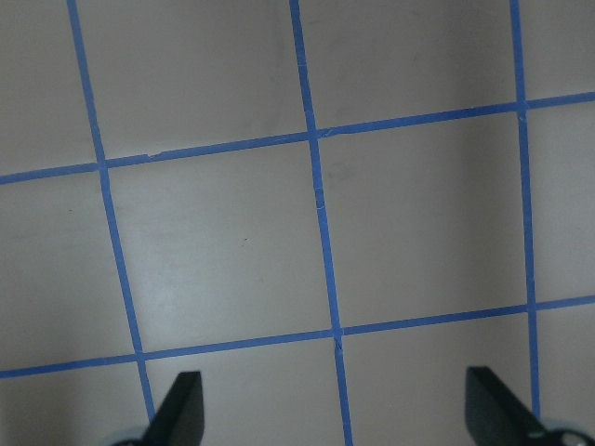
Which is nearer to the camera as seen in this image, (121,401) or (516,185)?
(516,185)

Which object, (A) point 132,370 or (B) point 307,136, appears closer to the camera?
(B) point 307,136

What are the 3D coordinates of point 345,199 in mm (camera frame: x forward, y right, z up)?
(502, 53, 28)

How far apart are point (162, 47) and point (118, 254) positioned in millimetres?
243

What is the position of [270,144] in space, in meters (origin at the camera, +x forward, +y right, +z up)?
(0.494, -0.034, 0.090)

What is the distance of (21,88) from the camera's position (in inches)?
19.19

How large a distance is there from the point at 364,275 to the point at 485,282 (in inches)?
5.68

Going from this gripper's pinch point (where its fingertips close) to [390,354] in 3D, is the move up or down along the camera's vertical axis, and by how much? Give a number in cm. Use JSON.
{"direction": "down", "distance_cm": 10.4}

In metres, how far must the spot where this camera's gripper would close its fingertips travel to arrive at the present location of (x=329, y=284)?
0.359

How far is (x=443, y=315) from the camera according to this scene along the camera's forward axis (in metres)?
0.523

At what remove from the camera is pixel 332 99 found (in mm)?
485

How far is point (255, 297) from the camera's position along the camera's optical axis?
522 millimetres

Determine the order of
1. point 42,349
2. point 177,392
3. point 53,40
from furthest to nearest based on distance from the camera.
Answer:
point 42,349
point 53,40
point 177,392

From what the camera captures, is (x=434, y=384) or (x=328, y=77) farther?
(x=434, y=384)

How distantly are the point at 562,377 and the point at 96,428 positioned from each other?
23.29 inches

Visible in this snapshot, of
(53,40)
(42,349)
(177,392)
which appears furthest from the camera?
(42,349)

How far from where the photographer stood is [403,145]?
492 mm

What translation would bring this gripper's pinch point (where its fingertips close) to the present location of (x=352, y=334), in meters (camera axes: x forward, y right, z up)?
(0.367, 0.053, -0.078)

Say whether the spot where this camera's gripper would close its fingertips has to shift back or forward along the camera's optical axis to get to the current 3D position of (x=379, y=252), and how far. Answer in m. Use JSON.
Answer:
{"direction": "forward", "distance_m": 0.351}

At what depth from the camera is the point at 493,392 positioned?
12.6cm

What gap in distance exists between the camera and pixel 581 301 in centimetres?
51.8

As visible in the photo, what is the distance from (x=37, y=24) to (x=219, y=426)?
520 millimetres

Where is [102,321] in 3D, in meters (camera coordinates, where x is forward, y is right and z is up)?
(0.529, -0.241, -0.120)

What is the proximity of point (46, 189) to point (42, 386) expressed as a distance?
0.826ft

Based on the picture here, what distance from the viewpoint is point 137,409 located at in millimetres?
547

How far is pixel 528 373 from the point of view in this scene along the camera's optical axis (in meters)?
0.533

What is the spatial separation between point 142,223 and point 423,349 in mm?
371
